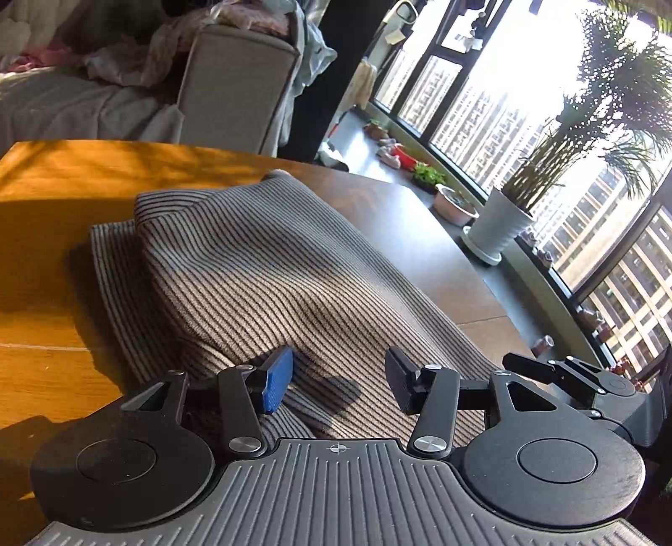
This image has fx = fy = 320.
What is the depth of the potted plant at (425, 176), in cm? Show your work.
True size ≈ 22.6 cm
Endpoints: (413, 170), (439, 183)
Size in pixels = sqrt((439 - 413)^2 + (183 - 170)^2) = 29 px
Depth = focal length * true size / size in pixels = 320 * 22.6 / 29 = 249.4 cm
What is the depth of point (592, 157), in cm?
143.9
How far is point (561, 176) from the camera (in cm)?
148.2
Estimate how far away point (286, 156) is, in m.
1.309
